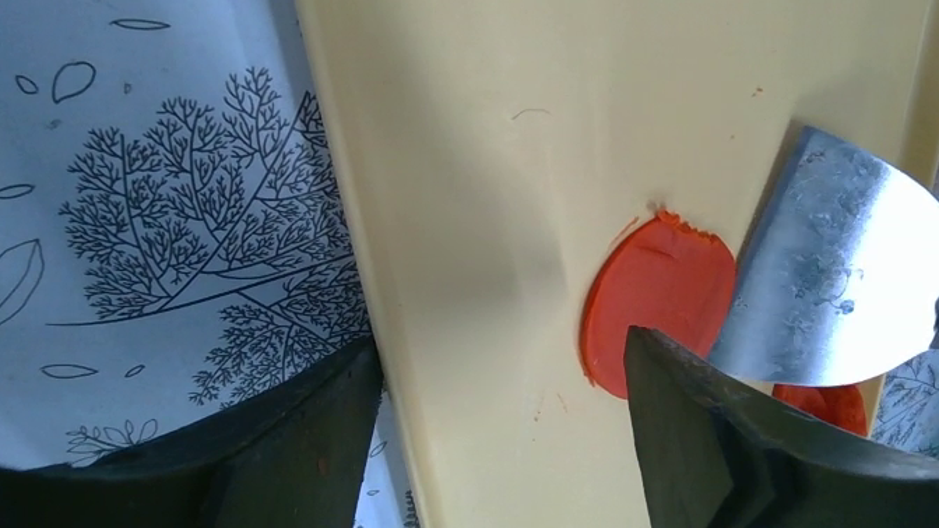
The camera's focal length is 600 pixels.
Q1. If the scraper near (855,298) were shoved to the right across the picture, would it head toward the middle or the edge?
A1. The edge.

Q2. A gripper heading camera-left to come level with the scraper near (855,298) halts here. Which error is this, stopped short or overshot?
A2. Overshot.

